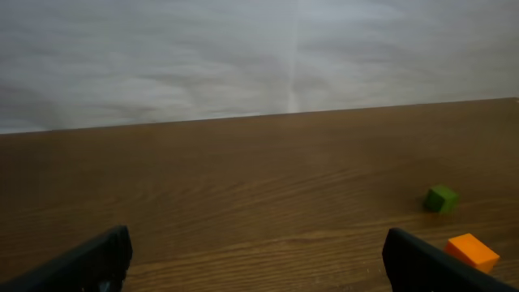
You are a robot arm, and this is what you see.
In the photo, does the green cube at (440, 203) appear to the left of the hand?
no
In this wrist-cam shot, is the orange cube at (465, 247) on the left or the right side of the fingers?
right
would 5 cm of forward travel leave the gripper short of the orange cube at (465, 247)
yes
